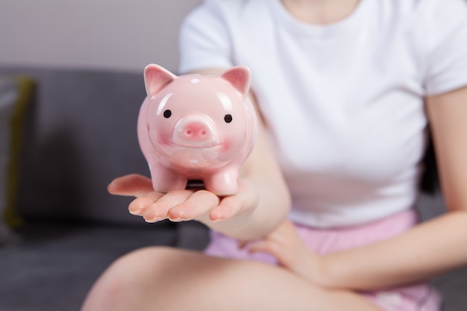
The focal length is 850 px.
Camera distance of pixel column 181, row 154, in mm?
642 mm

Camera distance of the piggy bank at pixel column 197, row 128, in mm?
622 mm

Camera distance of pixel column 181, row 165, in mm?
661 mm

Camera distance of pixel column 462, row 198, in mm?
920 mm

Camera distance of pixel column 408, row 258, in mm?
887 mm

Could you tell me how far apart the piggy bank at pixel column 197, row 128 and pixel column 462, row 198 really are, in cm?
41.1 cm

